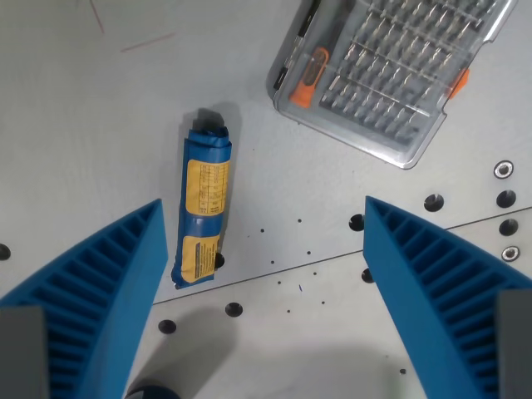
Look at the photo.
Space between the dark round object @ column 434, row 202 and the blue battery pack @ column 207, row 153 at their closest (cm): 18.3
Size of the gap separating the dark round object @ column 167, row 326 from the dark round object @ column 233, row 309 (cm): 5.3
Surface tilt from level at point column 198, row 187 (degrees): 20
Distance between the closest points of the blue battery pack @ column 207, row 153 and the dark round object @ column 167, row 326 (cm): 6.6
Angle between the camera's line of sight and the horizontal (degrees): 65
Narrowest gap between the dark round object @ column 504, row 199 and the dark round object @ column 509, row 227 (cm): 1.3
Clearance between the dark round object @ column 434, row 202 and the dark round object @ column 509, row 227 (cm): 6.3
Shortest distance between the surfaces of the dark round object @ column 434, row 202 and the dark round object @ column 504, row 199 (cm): 4.9
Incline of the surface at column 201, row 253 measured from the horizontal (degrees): 8
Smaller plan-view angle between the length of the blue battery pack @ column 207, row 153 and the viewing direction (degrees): 13
